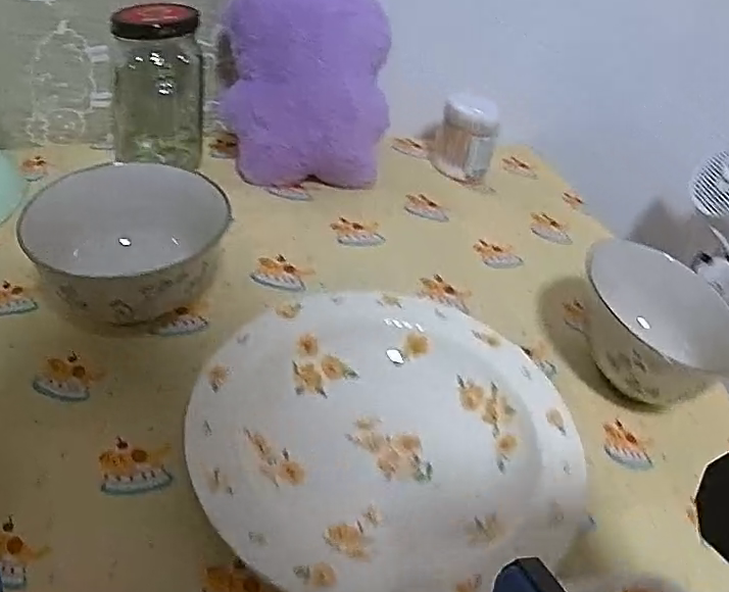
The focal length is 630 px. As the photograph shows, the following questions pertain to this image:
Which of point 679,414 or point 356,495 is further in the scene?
point 679,414

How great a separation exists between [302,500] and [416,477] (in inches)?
2.52

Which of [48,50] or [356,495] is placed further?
[48,50]

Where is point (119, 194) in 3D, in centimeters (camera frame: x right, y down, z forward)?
(-15.7, -7.0, 38.7)

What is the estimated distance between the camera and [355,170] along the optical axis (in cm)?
52.9

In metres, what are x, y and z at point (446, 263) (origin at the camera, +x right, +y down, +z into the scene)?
(0.064, -0.025, 0.482)

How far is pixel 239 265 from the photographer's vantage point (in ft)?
1.428

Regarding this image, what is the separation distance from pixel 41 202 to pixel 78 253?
0.135 ft

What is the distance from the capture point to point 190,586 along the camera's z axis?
25.4cm

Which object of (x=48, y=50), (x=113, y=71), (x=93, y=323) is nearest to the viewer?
(x=93, y=323)

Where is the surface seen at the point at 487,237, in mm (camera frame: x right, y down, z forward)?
(104, -50, 521)

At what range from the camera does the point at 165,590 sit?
249 millimetres

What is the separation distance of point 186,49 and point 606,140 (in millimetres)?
519

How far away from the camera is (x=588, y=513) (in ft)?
1.071

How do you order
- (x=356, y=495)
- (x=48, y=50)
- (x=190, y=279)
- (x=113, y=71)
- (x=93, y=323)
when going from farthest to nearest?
(x=48, y=50) > (x=113, y=71) > (x=93, y=323) > (x=190, y=279) > (x=356, y=495)

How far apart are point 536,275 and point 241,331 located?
260 mm

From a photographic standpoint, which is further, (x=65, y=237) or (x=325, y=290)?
(x=325, y=290)

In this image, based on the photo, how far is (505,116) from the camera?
676 mm

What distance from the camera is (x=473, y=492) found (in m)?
0.314

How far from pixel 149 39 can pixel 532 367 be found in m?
0.357

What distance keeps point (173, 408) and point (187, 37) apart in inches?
11.74

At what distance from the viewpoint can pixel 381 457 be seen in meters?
0.325

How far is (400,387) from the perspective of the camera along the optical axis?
0.361m
